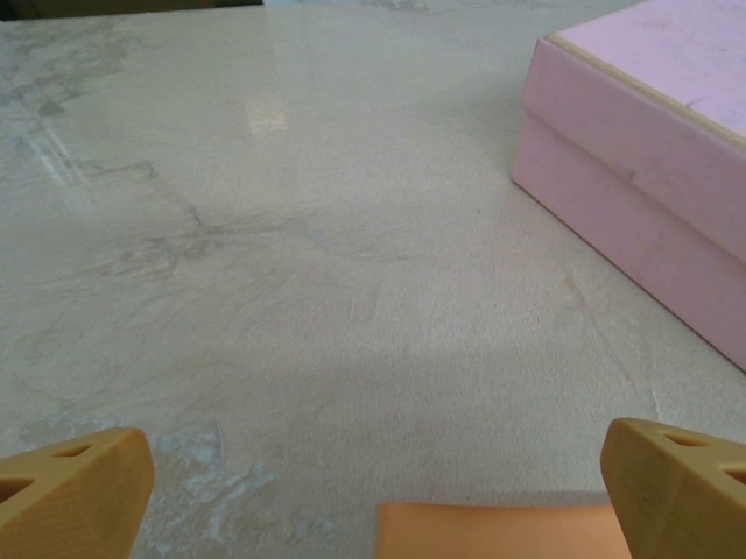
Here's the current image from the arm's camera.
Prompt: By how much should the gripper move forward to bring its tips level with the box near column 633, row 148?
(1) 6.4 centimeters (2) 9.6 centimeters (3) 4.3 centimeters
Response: 2

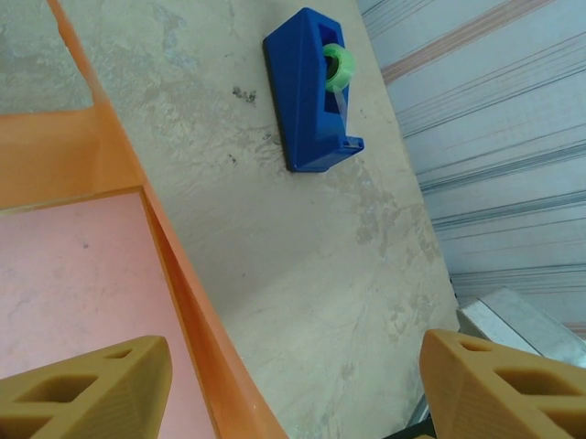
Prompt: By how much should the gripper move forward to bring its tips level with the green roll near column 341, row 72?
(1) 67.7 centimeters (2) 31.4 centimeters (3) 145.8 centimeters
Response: 2

